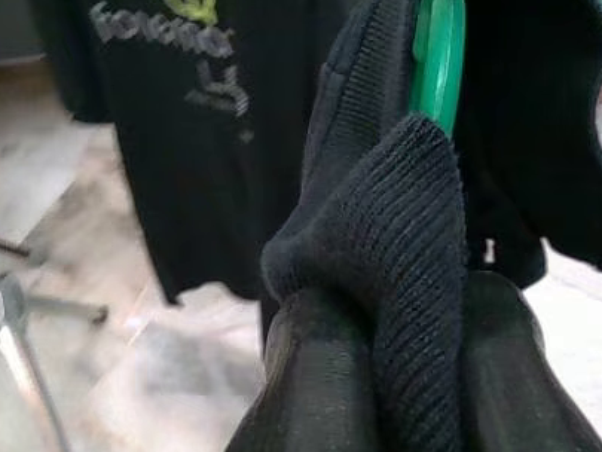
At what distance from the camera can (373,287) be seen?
0.070 meters

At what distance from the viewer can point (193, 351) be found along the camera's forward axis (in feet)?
3.352

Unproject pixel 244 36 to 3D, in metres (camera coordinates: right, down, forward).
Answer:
(-0.044, -0.151, 0.499)

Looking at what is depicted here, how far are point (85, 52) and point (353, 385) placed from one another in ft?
2.247

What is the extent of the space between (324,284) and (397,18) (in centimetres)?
5.0

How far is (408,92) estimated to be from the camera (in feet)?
0.320

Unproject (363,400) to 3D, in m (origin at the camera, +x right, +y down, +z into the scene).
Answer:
(0.006, 0.018, 0.060)

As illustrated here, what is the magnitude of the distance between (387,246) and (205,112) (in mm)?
563

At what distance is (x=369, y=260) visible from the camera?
0.070 meters

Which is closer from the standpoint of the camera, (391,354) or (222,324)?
(391,354)

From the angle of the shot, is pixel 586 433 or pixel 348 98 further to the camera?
pixel 348 98

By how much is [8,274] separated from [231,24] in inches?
17.30

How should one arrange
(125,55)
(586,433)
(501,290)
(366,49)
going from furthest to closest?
(125,55), (366,49), (501,290), (586,433)

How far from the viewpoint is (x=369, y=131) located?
0.367 feet

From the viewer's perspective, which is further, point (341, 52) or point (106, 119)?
point (106, 119)

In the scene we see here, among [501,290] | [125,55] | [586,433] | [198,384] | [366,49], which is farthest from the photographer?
[198,384]

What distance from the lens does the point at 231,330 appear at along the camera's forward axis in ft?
3.433

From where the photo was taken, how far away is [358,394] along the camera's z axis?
2.39 inches

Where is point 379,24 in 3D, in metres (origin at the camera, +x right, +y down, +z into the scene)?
(0.015, -0.037, 0.111)

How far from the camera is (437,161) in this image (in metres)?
0.070

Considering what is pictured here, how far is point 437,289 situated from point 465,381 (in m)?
0.011

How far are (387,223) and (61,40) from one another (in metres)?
0.686

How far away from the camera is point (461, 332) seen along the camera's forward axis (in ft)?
0.215
